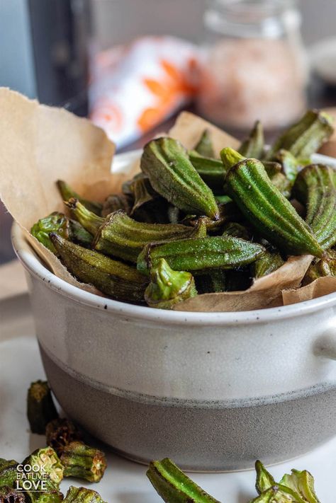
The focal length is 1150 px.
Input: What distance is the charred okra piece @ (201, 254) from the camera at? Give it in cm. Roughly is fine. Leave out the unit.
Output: 48
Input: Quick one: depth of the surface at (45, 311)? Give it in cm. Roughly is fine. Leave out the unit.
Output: 50
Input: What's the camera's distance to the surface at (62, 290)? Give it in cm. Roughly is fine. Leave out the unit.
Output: 47
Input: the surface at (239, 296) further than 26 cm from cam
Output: Yep.
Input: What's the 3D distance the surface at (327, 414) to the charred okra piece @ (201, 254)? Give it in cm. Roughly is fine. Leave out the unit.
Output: 9
